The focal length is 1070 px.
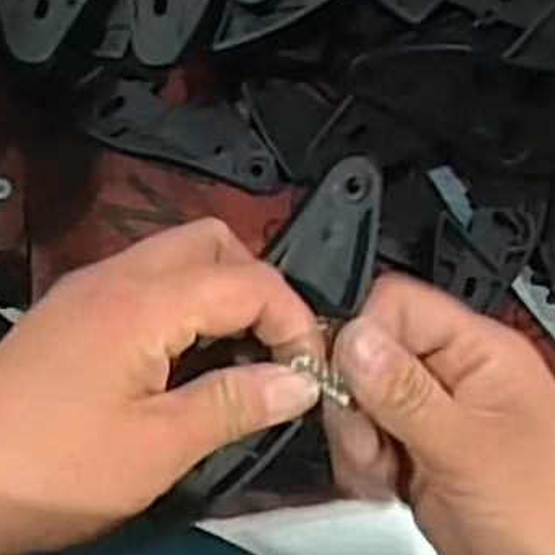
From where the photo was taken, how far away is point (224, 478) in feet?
1.104

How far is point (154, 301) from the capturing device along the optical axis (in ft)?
0.963

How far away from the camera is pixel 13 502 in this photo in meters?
0.276

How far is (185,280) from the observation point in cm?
29.8

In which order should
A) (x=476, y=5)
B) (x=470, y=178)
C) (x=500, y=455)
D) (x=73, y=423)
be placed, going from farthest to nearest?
(x=470, y=178)
(x=476, y=5)
(x=500, y=455)
(x=73, y=423)

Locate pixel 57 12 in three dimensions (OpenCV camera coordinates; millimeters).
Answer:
(-83, -101, 404)

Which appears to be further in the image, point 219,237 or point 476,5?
point 476,5

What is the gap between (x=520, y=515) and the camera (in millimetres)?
311

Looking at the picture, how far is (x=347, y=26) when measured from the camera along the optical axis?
436 millimetres

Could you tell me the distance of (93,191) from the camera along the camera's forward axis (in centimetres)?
44.6

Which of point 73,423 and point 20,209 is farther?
point 20,209

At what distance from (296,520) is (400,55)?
0.191 metres

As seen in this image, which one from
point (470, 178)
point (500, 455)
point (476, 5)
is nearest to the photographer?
point (500, 455)

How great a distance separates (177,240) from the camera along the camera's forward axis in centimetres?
32.8

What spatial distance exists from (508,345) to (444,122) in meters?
0.126

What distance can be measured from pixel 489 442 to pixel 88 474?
11.7 centimetres

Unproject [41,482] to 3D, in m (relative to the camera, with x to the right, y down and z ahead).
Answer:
(-0.062, 0.054, 0.277)

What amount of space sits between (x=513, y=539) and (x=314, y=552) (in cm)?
13.6

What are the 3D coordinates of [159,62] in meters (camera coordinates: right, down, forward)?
(-0.045, -0.082, 0.405)

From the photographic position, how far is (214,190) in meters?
0.457

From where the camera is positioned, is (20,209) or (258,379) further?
(20,209)

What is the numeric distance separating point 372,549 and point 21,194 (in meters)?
0.205

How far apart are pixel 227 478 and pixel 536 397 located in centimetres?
9.9
